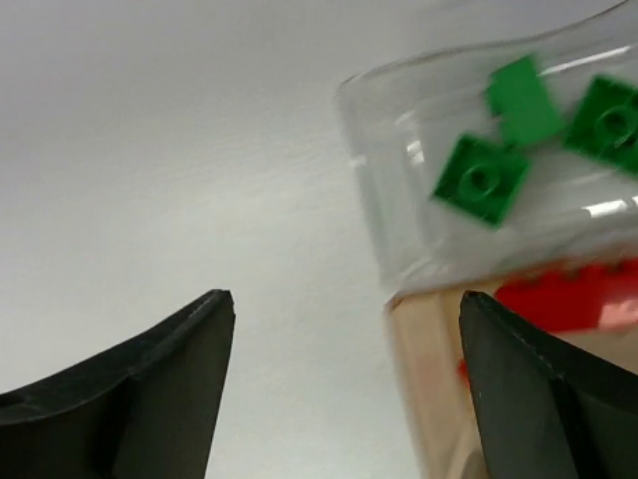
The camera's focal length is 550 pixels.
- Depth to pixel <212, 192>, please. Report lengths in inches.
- Roughly 11.7 inches from the viewpoint.
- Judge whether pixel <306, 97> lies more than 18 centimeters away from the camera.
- Yes
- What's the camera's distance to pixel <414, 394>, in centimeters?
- It's about 19.9 centimeters away.
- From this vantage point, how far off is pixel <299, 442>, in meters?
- Roughly 0.288 meters.
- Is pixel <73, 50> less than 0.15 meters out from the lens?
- No
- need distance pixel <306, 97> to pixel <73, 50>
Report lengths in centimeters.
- Roughly 15.6 centimeters in a straight line.
